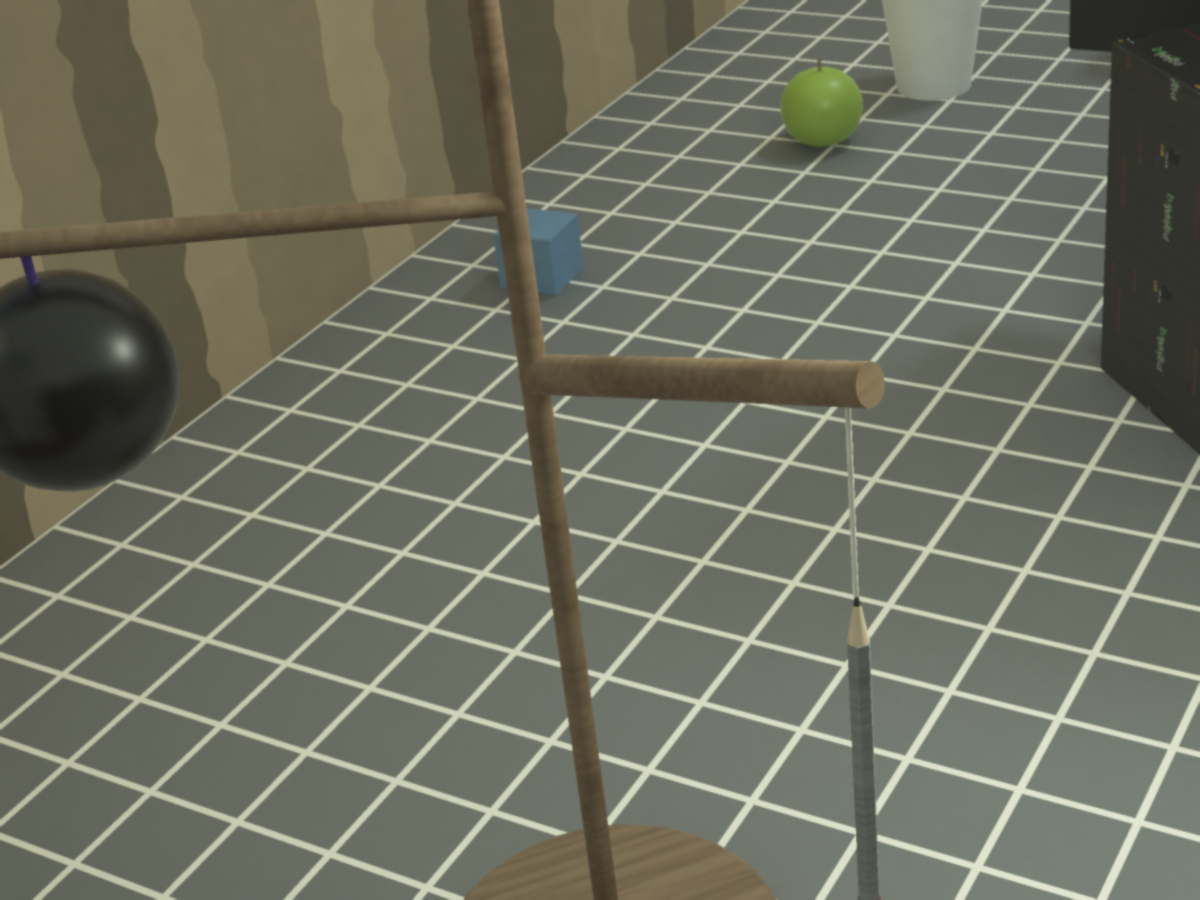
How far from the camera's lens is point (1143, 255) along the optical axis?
1062 millimetres

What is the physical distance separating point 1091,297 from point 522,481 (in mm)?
382

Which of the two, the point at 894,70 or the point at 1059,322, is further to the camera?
the point at 894,70

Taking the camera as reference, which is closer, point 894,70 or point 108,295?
point 108,295

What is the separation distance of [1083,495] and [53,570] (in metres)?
0.55

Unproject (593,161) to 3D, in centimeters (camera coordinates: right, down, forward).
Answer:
(-0.5, -21.6, 147.8)

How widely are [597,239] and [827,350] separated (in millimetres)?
233

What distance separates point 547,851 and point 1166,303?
1.524ft

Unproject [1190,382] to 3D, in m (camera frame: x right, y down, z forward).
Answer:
(0.313, -0.036, 1.046)

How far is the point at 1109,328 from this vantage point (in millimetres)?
1120

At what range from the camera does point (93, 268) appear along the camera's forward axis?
3.620ft

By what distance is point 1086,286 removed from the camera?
123.1 centimetres

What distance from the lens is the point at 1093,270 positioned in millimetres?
1248

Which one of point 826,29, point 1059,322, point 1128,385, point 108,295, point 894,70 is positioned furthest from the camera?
point 826,29

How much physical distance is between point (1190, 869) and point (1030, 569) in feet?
0.71

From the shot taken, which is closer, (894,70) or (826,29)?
(894,70)

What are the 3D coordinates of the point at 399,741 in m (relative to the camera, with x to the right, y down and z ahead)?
(-0.093, 0.136, 0.919)

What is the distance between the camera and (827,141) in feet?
4.72

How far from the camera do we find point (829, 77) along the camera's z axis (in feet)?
4.69

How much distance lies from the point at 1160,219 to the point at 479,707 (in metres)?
0.44

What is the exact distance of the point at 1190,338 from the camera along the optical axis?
1035 mm

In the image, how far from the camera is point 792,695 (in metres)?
0.92

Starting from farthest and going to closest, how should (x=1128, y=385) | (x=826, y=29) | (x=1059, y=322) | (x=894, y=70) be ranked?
(x=826, y=29) > (x=894, y=70) > (x=1059, y=322) > (x=1128, y=385)
